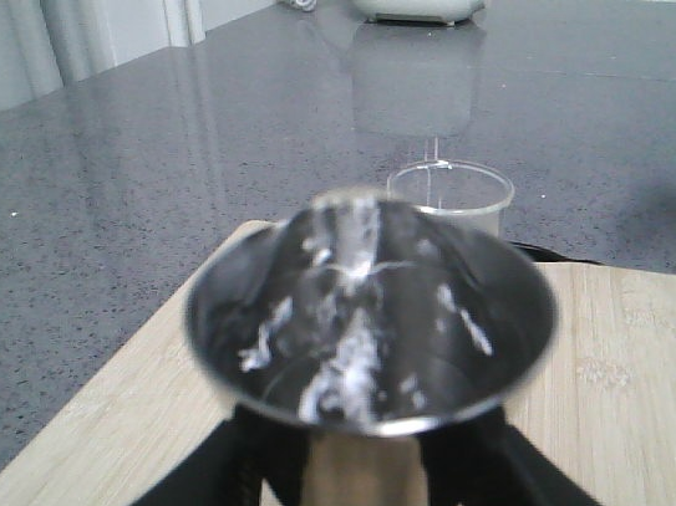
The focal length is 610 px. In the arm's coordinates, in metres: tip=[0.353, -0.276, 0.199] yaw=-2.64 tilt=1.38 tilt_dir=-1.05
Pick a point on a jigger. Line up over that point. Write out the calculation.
Jigger: at (362, 326)
Going straight down, the gripper lands at: (365, 447)
Gap right in the picture ≈ 0.000 m
Gap up in the picture ≈ 0.008 m
Picture right, in the arm's axes = (cos(yaw), sin(yaw)) = (cos(-2.64), sin(-2.64)) = (-0.877, -0.481)
Picture up, in the arm's axes = (-sin(yaw), cos(yaw)) = (0.481, -0.877)
Move = gap right × picture right + gap up × picture up = 0.000 × (-0.877, -0.481) + 0.008 × (0.481, -0.877) = (0.004, -0.007) m
Target = tip + move = (0.353, -0.276) + (0.004, -0.007) = (0.357, -0.283) m
Distance to move = √(0.004² + (-0.007)²) = 0.008 m
Already lined up (within 0.02 m)? 0.008 < 0.02, so yes
